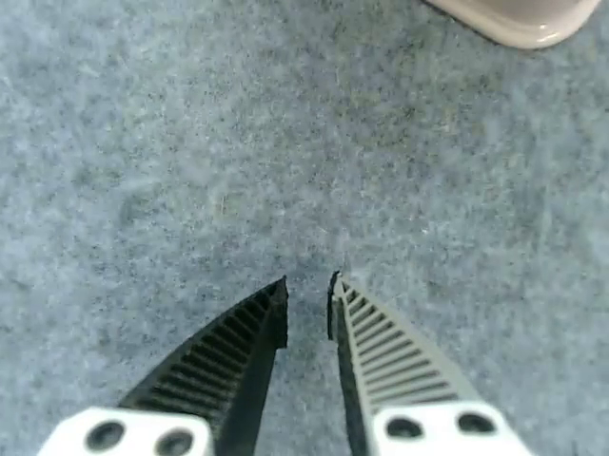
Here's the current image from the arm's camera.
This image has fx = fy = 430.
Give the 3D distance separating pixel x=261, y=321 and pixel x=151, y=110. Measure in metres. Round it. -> 0.08
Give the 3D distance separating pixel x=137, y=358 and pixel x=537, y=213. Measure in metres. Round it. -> 0.13
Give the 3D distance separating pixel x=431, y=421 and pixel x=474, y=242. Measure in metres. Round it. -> 0.06
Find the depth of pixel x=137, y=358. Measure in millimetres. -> 134
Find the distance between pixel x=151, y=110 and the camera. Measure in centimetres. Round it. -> 14
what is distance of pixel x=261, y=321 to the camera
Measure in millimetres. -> 112
